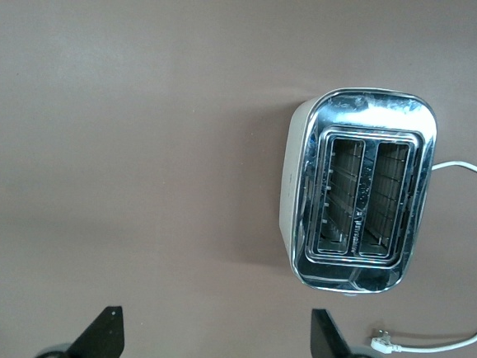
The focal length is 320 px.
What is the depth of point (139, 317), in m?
0.62
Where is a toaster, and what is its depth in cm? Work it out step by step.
Pixel: (358, 202)
Endpoints: (340, 290), (368, 88)
Span in pixels = √((368 − 340)² + (290 − 88)²) = 204 px
Real span ≈ 24.4 cm
Depth = focal length × real span / span in pixels = 320 × 24.4 / 204 = 38.3 cm
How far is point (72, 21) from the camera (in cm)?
50.5
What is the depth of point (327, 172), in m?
0.37
